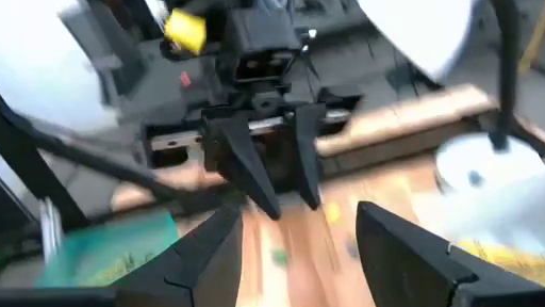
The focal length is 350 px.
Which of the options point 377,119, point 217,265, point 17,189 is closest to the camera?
point 217,265

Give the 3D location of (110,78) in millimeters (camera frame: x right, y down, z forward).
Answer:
(-1202, -555, 2547)

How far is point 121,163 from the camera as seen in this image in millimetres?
541

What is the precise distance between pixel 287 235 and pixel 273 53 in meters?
0.313

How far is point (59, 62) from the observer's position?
2962mm

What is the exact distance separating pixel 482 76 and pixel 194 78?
7.171ft

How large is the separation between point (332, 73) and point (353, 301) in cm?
284.2

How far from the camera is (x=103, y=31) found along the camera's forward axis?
102.26 inches

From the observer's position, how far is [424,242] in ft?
0.247

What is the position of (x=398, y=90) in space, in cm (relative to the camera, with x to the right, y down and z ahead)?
(90.6, -45.4, 247.9)

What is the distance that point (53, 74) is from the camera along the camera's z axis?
2964 millimetres

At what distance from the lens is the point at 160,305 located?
1.70 inches

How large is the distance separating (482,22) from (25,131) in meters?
3.491

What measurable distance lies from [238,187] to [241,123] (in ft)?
0.149

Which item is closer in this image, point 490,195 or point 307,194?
point 307,194

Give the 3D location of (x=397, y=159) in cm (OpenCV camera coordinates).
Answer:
(20.1, 1.0, 55.3)

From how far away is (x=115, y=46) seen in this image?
265.9 centimetres

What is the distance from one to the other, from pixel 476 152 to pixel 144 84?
0.979 m

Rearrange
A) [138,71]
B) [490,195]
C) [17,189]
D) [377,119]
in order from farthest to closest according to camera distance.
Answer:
[138,71] > [17,189] > [377,119] > [490,195]

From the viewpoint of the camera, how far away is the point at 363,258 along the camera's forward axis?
98 millimetres

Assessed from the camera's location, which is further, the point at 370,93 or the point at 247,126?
the point at 370,93

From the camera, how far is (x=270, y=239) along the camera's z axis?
0.494 m

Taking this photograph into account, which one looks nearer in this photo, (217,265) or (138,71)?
(217,265)
